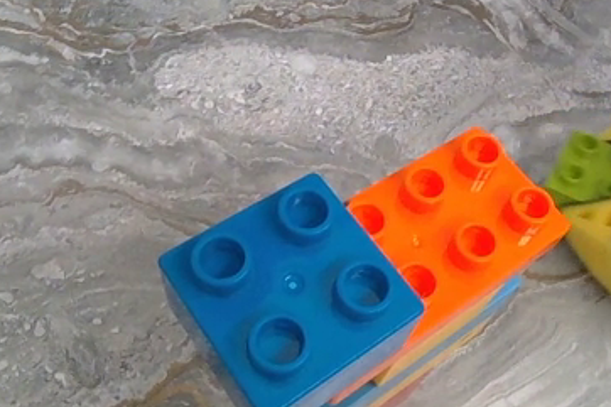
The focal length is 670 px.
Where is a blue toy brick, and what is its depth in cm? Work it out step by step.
Position in the image: (296, 306)
Endpoints: (238, 213), (348, 384)
Apparent span = √((348 - 238)² + (384 - 213)²) = 203 px
Real span ≈ 3.3 cm
Distance = focal length · real span / apparent span = 670 · 3.3 / 203 = 10.9 cm
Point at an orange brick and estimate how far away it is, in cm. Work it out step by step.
Position in the image: (461, 218)
Endpoints: (356, 194), (454, 315)
Apparent span = √((454 - 356)² + (315 - 194)²) = 156 px
Real span ≈ 3.1 cm
Distance = focal length · real span / apparent span = 670 · 3.1 / 156 = 13.3 cm
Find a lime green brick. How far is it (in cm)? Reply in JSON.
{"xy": [596, 171], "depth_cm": 25.3}
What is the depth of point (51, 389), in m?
0.210
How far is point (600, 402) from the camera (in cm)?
23.6
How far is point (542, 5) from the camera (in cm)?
34.0
